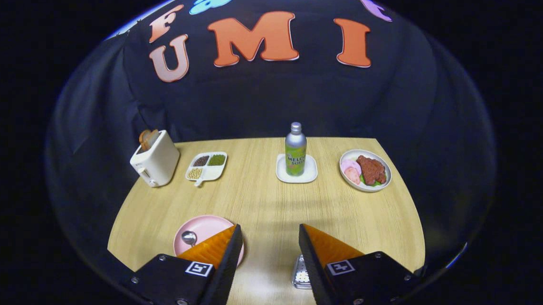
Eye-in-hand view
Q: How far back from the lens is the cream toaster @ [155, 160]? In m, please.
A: 0.44 m
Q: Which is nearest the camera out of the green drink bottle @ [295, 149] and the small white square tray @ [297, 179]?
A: the green drink bottle
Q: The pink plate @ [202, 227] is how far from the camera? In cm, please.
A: 35 cm
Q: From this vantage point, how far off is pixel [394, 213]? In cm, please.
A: 31 cm
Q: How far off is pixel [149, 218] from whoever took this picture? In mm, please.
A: 373 mm
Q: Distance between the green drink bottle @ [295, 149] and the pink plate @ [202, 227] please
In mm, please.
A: 356 mm
